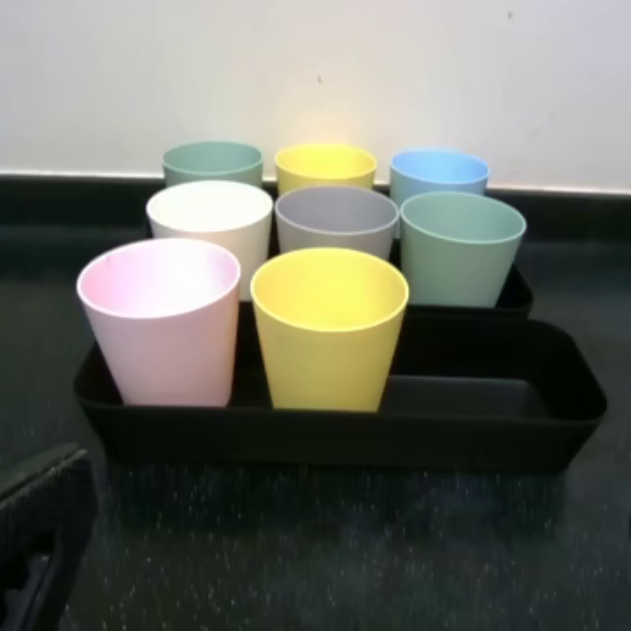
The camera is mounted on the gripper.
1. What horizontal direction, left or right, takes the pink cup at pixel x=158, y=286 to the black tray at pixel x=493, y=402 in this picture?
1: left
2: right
2: right
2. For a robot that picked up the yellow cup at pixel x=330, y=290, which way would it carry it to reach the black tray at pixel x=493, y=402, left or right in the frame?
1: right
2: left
1: right
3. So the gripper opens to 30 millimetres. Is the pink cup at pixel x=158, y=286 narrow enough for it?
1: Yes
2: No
2: No
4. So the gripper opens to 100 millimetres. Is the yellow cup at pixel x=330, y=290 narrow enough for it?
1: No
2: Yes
2: Yes
